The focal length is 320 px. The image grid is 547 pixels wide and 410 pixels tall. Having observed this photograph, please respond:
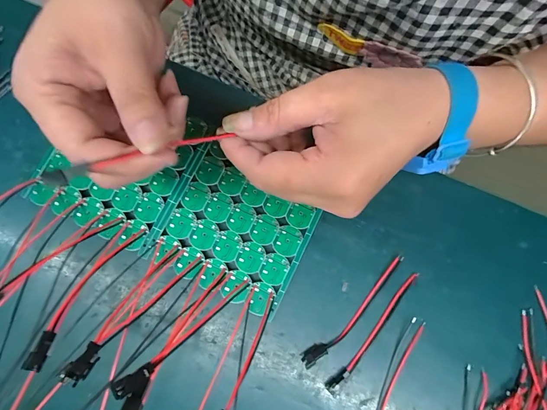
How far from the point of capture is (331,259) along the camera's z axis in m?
0.240

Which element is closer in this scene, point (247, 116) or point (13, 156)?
point (247, 116)

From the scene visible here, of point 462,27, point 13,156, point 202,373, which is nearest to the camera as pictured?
point 462,27

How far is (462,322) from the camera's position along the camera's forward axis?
0.232m

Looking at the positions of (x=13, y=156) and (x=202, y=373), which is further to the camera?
(x=13, y=156)

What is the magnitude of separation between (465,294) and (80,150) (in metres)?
0.263

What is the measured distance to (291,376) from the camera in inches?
8.79

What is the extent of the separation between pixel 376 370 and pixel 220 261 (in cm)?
13.2

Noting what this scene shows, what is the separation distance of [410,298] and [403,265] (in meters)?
0.023

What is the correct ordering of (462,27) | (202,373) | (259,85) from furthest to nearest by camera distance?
(259,85) → (202,373) → (462,27)

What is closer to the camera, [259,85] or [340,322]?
[340,322]

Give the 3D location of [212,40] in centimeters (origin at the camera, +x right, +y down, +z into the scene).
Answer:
(-6.6, -17.8, 35.1)

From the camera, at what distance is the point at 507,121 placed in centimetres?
20.9

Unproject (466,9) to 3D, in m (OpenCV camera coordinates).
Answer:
(0.099, -0.100, 0.166)

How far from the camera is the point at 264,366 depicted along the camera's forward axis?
224mm

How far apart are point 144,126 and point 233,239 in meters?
0.105

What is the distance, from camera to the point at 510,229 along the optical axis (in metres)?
0.246

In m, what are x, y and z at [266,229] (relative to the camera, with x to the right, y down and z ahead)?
(-0.005, 0.018, 0.233)

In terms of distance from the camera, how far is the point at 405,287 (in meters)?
0.233

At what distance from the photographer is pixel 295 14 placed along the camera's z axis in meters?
0.230

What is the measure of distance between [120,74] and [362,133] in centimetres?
11.8

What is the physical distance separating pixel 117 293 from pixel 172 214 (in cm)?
6.7

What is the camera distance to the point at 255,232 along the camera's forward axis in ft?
0.763
